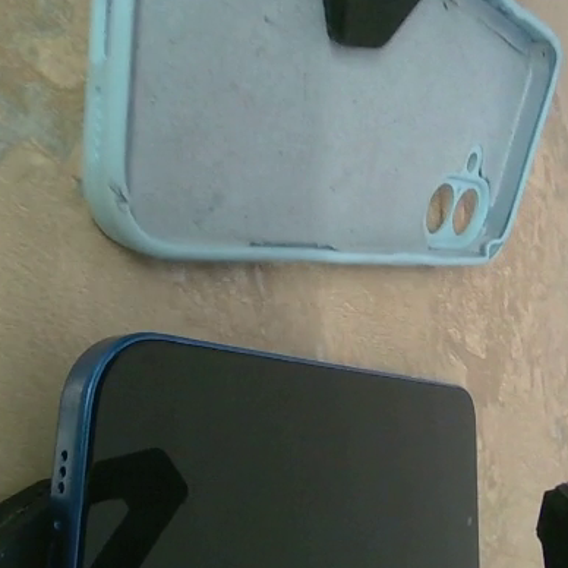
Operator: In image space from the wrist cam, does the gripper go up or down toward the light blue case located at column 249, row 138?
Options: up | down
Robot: up
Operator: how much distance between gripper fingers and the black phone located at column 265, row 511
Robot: 2.3 centimeters
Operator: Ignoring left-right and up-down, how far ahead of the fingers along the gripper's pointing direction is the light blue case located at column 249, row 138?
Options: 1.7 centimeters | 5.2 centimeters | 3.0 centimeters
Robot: 5.2 centimeters
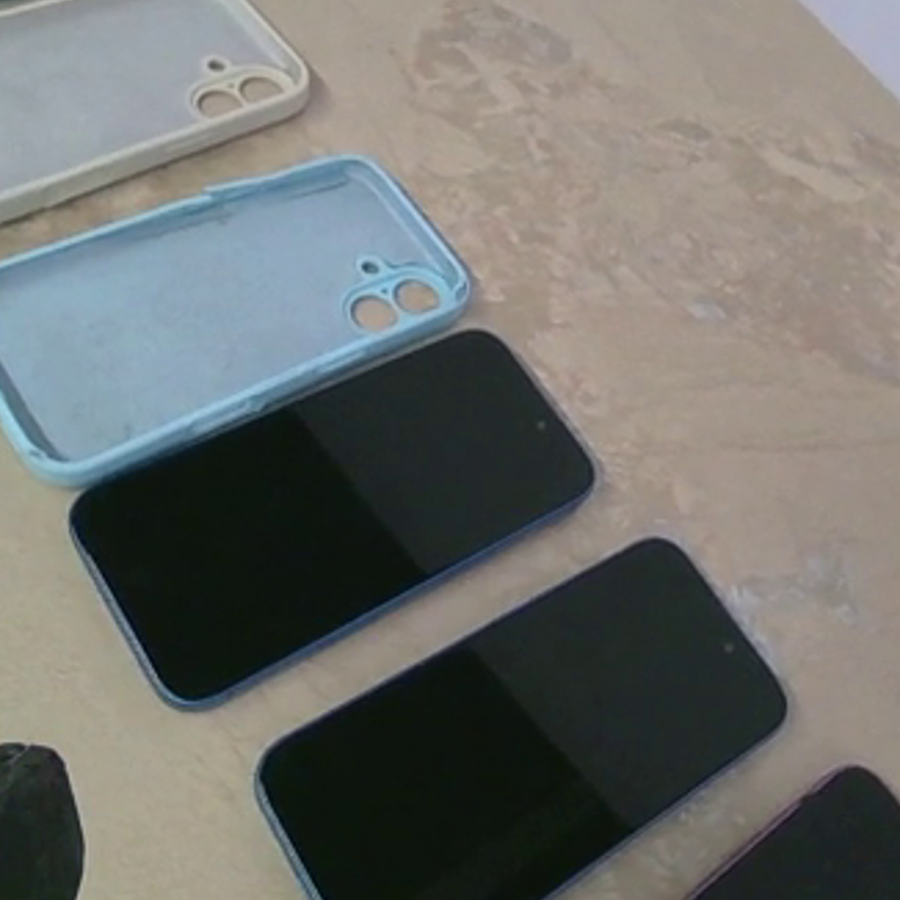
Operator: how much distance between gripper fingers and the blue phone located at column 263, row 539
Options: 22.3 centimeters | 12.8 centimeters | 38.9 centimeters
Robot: 22.3 centimeters
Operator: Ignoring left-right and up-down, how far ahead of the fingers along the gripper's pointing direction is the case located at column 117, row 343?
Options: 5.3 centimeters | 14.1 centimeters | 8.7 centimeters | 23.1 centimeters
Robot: 23.1 centimeters
